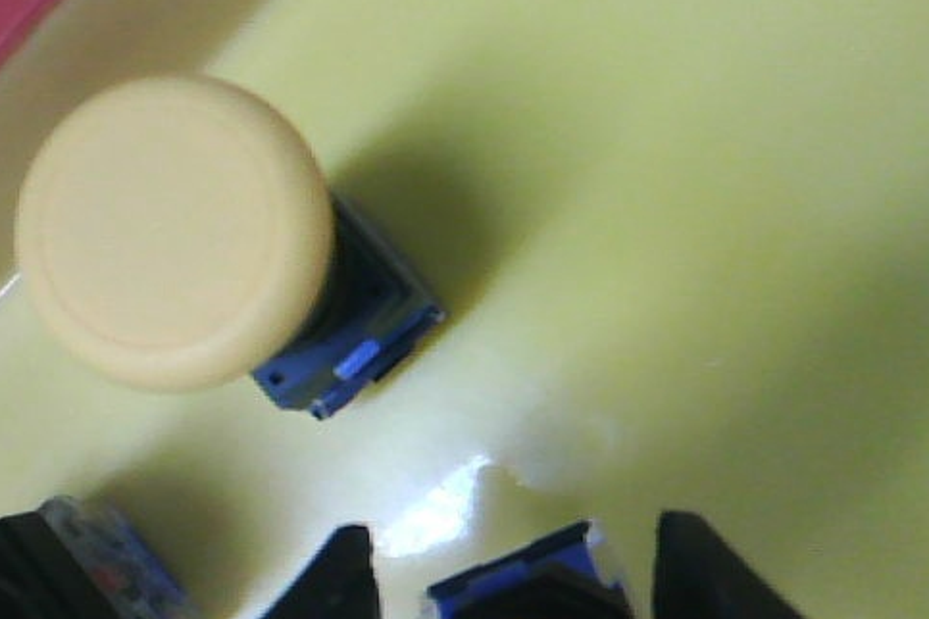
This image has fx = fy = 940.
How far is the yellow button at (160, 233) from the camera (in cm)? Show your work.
True span ≈ 4.0 cm
Endpoints: (16, 233), (331, 233)
Span in the image = 331 - 16 = 315 px
Distance = focal length × true span / span in the image = 940 × 4.0 / 315 = 11.9 cm
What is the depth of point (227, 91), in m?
0.12
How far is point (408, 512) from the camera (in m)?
0.19
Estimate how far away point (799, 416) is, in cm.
18.5
